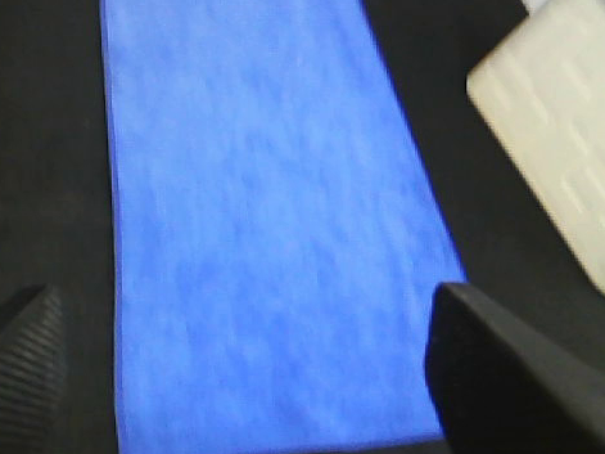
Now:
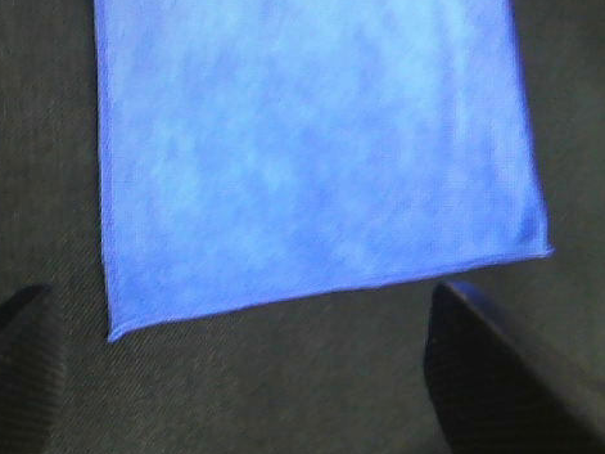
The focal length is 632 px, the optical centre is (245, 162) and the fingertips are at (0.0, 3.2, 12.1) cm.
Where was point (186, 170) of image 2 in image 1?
[180, 346]
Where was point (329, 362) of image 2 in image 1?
out of view
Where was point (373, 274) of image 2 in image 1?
[348, 436]
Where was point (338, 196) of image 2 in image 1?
[309, 369]
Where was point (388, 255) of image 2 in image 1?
[361, 421]
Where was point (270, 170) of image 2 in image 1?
[249, 347]
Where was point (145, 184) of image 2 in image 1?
[148, 356]
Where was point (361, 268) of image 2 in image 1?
[336, 430]
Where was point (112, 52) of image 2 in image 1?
[125, 261]
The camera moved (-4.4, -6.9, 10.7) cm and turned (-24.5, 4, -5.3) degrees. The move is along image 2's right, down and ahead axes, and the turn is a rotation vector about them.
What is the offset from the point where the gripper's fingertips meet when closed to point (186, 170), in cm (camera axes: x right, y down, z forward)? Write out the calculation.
Same point in image 1: (180, 346)
Lens distortion: small
Corrected for the turn = (180, 346) rotated by (24.5, -4, 5.3) degrees = (133, 62)
Parallax in y = 62 - 170 = -108 px
Pixels from centre = 62 - 162 = -100 px
Depth = (focal length * move down - pixels from centre * move ahead) / parallax = (632 * (-6.9) - (-100) * 10.7) / (-108) = (-4360.8 - (-1070)) / (-108) = -3290.8 / (-108) = 30.5 cm
Right of the camera = (x - centre x) * depth / focal length = (186 - 245) * 30.5 / 632 = -2.8 cm
Down from the camera = (y - centre y) * depth / focal length = (170 - 162) * 30.5 / 632 = 0.4 cm
From the fingertips = (right, down, depth) - fingertips = (-2.8, 0.4, 30.5) - (0.0, 3.2, 12.1) = (-2.8, -2.8, 18.4) cm
If I closed now, would that point be between the fingertips? no
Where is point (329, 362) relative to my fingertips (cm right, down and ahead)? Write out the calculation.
Same point in image 1: out of view, so can't triangulate
Estimated depth: about 33.4 cm
Right of the camera = (x - centre x) * depth / focal length = (329 - 245) * 33.4 / 632 = 4.4 cm
Down from the camera = (y - centre y) * depth / focal length = (362 - 162) * 33.4 / 632 = 10.6 cm
From the fingertips = (right, down, depth) - fingertips = (4.4, 10.6, 33.4) - (0.0, 3.2, 12.1) = (4.4, 7.4, 21.3) cm
If I closed now, would that point be between the fingertips? no
